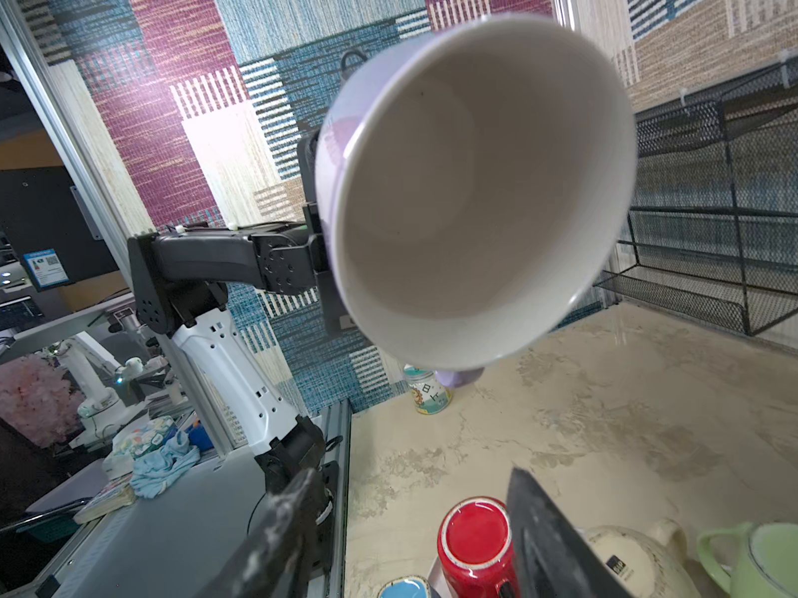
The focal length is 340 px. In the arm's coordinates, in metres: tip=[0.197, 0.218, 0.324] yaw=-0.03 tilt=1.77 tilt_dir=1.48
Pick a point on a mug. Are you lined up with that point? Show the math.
Mug: pixel (793, 561)
Going straight down, the gripper lands at: (410, 487)
Offset right in the picture ≈ 0.193 m
Offset up in the picture ≈ 0.087 m (measured parallel to the ground, though from here the point appears below the landing spot)
Picture right, in the arm's axes = (cos(yaw), sin(yaw)) = (cos(-0.03), sin(-0.03)) = (1.000, -0.030)
Picture up, in the arm's axes = (-sin(yaw), cos(yaw)) = (0.030, 1.000)
Move = offset right × picture right + offset up × picture up = 0.193 × (1.000, -0.030) + 0.087 × (0.030, 1.000) = (0.196, 0.081) m
New position = tip + move = (0.197, 0.218) + (0.196, 0.081) = (0.393, 0.299) m
Distance to move = √(0.196² + 0.081²) = 0.212 m
Lined up (within 0.02 m)? 0.212 ≥ 0.02, so no
